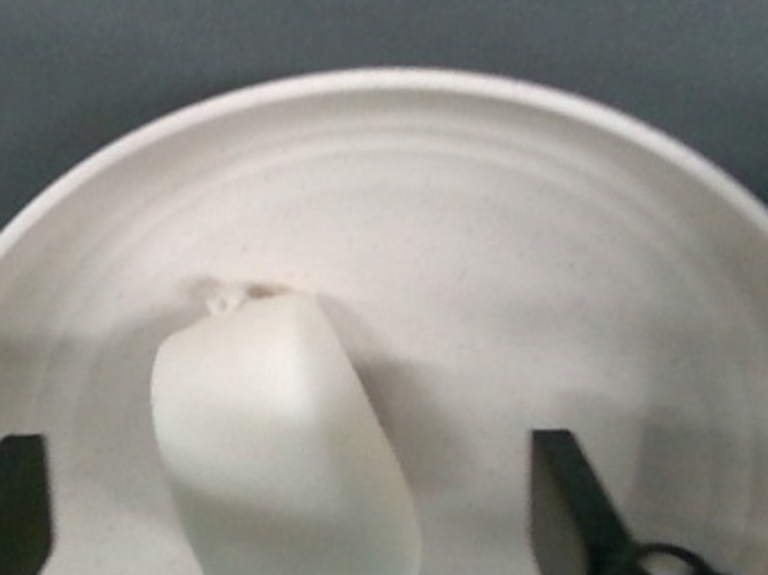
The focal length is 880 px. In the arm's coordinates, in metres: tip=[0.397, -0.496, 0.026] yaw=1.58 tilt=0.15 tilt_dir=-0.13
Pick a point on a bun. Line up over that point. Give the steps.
Bun: at (285, 467)
Spot straight below the gripper: (292, 495)
Error right in the image ≈ 0.000 m
Error up in the image ≈ 0.012 m
Image right, in the arm's axes = (cos(yaw), sin(yaw)) = (cos(1.58), sin(1.58)) = (-0.009, 1.000)
Image up, in the arm's axes = (-sin(yaw), cos(yaw)) = (-1.000, -0.009)
Move = error right · image right + error up · image up = 0.000 · (-0.009, 1.000) + 0.012 · (-1.000, -0.009) = (-0.012, 0.000) m
Target = tip + move = (0.397, -0.496) + (-0.012, 0.000) = (0.385, -0.496) m
Distance to move = √((-0.012)² + 0.000²) = 0.012 m
Lined up before moving (within 0.02 m)? 0.012 < 0.02, so yes
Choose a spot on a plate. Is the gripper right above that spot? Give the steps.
Plate: at (705, 287)
Spot straight below the gripper: (292, 495)
Error right in the image ≈ 0.083 m
Error up in the image ≈ 0.030 m
Image right, in the arm's axes = (cos(yaw), sin(yaw)) = (cos(1.58), sin(1.58)) = (-0.009, 1.000)
Image up, in the arm's axes = (-sin(yaw), cos(yaw)) = (-1.000, -0.009)
Move = error right · image right + error up · image up = 0.083 · (-0.009, 1.000) + 0.030 · (-1.000, -0.009) = (-0.031, 0.083) m
Target = tip + move = (0.397, -0.496) + (-0.031, 0.083) = (0.366, -0.413) m
Distance to move = √((-0.031)² + 0.083²) = 0.089 m
Lined up (within 0.02 m)? 0.089 ≥ 0.02, so no
